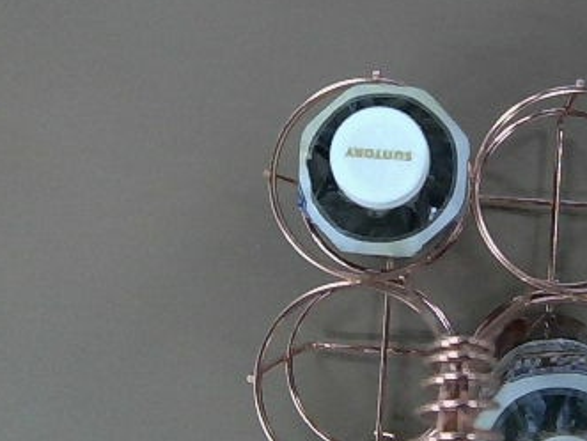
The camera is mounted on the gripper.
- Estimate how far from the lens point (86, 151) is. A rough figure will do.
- about 0.49 metres
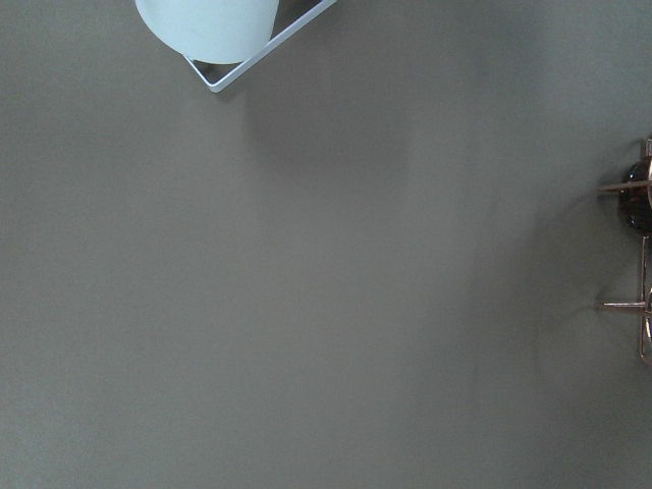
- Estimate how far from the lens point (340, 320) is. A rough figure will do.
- about 0.35 metres
